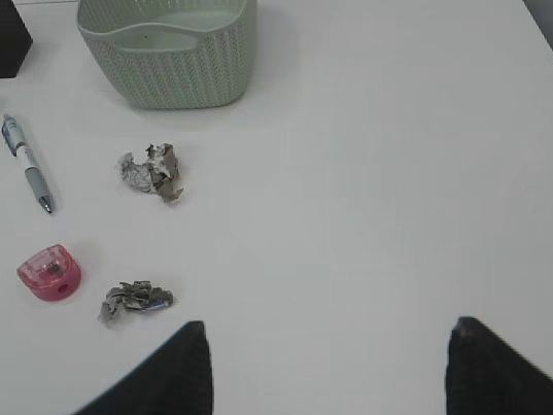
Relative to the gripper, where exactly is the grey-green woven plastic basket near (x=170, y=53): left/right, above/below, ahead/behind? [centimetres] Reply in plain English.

You'd move 12.8 centimetres to the left, 2.9 centimetres up and 36.7 centimetres forward.

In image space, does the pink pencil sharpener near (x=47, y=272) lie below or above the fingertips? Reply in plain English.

The pink pencil sharpener near (x=47, y=272) appears above the fingertips in the photo.

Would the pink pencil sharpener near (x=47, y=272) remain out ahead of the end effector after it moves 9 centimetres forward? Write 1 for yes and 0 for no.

1

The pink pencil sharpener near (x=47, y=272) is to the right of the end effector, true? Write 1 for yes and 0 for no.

0

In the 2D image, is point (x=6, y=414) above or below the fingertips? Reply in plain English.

In the 2D image, point (x=6, y=414) is below the fingertips.

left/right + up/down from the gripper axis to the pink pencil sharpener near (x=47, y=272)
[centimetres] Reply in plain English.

The alignment correction needed for the pink pencil sharpener near (x=47, y=272) in the end effector's frame is 20.1 centimetres to the left and 11.1 centimetres down.

